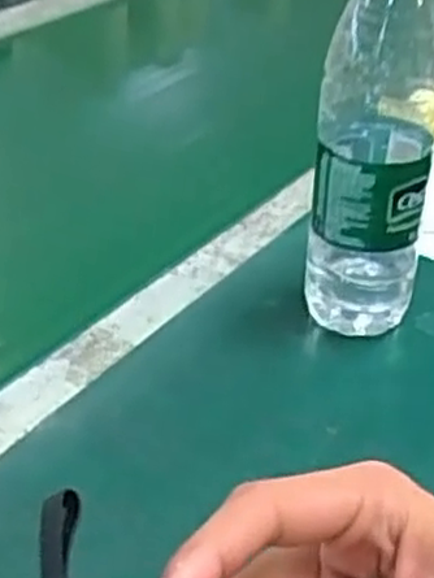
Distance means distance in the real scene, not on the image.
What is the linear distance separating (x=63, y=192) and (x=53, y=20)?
0.206m

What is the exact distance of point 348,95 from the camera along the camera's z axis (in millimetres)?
510

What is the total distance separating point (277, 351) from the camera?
53.0 centimetres

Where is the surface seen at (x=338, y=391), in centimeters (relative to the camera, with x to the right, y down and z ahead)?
(6.8, 5.8, 50.7)

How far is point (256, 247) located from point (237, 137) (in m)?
0.316

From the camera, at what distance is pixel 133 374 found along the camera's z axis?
0.498 metres

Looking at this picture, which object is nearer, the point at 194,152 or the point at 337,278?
the point at 337,278

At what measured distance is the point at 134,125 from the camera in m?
0.894

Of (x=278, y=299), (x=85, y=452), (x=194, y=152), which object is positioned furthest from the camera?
(x=194, y=152)

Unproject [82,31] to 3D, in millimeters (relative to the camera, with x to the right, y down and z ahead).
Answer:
(-148, -284, 1051)

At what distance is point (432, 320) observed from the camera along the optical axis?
555 mm

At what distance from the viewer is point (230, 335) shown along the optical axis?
534 mm

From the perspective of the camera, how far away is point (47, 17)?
1.018 metres

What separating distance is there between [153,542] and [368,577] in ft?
0.514

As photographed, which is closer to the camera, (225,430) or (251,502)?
(251,502)

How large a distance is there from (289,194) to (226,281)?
0.433 ft

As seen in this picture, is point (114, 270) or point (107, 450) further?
point (114, 270)

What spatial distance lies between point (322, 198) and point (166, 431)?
0.513ft

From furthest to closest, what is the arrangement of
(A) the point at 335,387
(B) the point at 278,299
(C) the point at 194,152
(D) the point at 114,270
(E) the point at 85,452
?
(D) the point at 114,270
(C) the point at 194,152
(B) the point at 278,299
(A) the point at 335,387
(E) the point at 85,452

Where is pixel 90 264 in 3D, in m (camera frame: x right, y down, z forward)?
(-0.138, -0.025, 1.014)

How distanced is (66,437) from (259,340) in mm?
133

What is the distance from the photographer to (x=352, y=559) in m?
0.263

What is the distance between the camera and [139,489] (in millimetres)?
423
